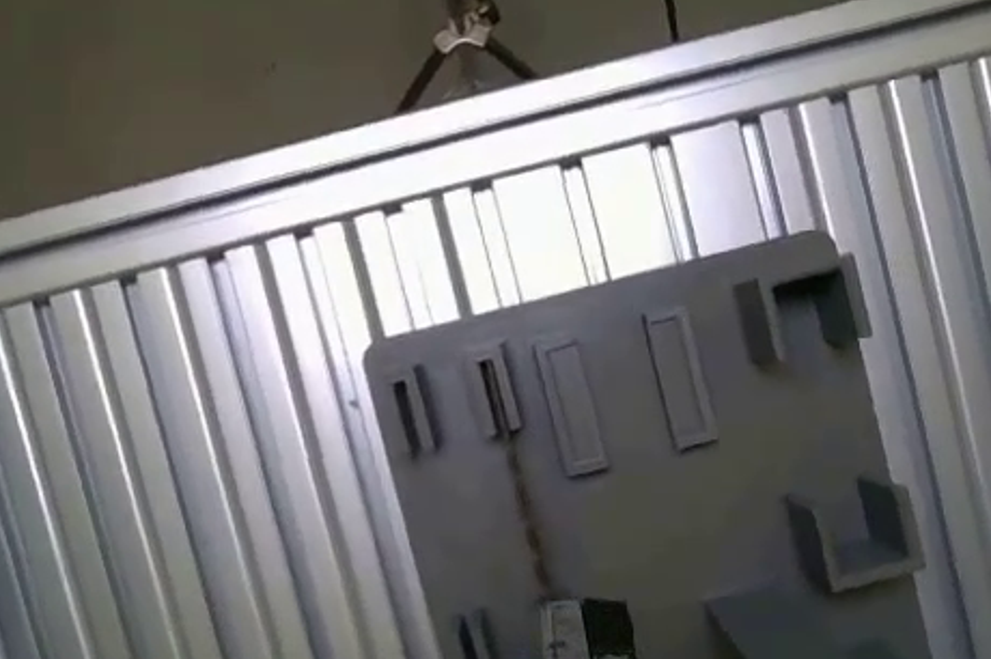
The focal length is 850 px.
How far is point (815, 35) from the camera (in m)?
0.360
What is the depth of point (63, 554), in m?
0.374
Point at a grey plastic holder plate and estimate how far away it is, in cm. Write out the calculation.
Location: (688, 416)
Opposite edges: (423, 581), (886, 470)
Apparent size = sqrt((886 - 423)^2 + (581 - 470)^2) = 476 px
True size ≈ 20.4 cm
Depth = focal length * true size / apparent size = 850 * 20.4 / 476 = 36.4 cm
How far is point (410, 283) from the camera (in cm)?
36.8
